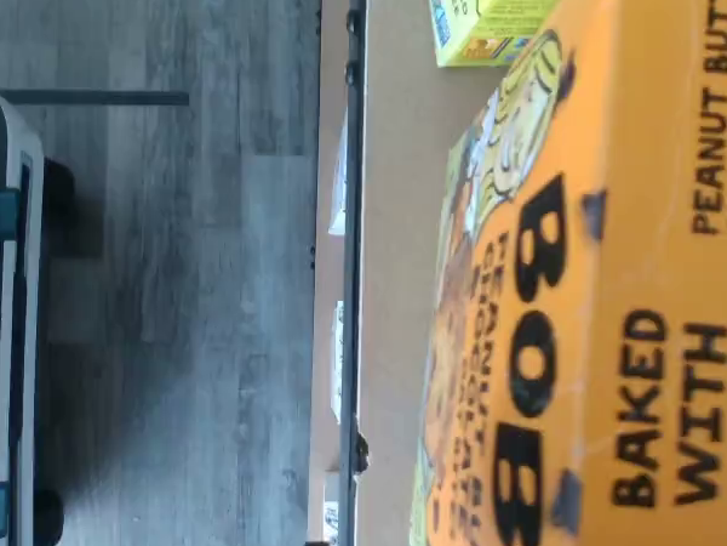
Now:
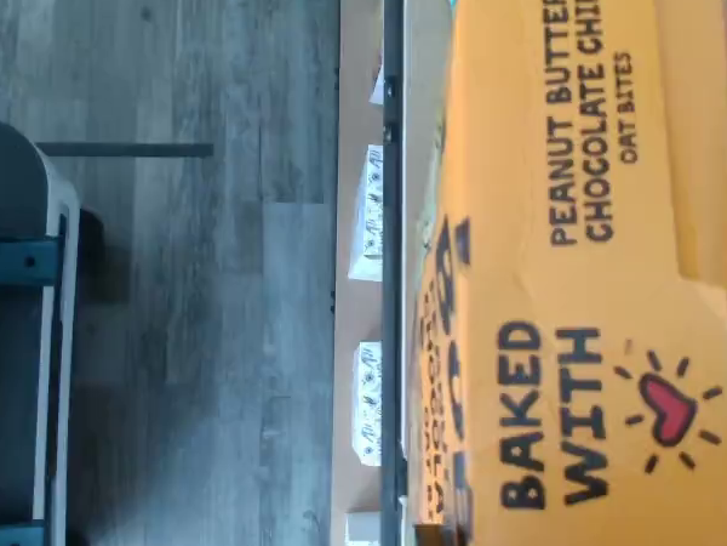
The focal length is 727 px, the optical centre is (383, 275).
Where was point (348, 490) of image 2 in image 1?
[326, 450]
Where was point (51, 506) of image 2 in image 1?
[17, 468]
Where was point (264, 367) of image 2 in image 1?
[243, 324]
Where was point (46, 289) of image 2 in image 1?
[7, 243]
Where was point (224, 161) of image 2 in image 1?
[201, 111]
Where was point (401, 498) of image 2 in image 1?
[356, 475]
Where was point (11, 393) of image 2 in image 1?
out of view
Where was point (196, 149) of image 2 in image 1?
[171, 98]
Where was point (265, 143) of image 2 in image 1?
[244, 92]
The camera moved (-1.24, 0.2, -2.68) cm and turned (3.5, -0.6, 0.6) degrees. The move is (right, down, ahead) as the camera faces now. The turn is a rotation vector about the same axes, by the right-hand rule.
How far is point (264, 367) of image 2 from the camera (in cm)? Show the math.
Match in image 1: (243, 324)
Lens distortion: small
Corrected for the turn = (243, 324) rotated by (-3.5, 0.6, -0.6) degrees = (251, 370)
Shift in x = 251 - 264 = -13 px
Pixels from centre = 251 - 383 = -132 px
Depth = (focal length * move right - pixels from centre * move ahead) / shift = (727 * (-1.24) - (-132) * (-2.68)) / (-13) = (-901.48 - 353.76) / (-13) = -1255.24 / (-13) = 96.6 cm
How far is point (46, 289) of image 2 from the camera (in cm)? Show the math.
Match in image 1: (7, 243)
Lens distortion: small
Corrected for the turn = (7, 243) rotated by (-3.5, 0.6, -0.6) degrees = (17, 291)
Shift in x = 17 - 46 = -29 px
Pixels from centre = 17 - 383 = -366 px
Depth = (focal length * move right - pixels from centre * move ahead) / shift = (727 * (-1.24) - (-366) * (-2.68)) / (-29) = (-901.48 - 980.88) / (-29) = -1882.36 / (-29) = 64.9 cm
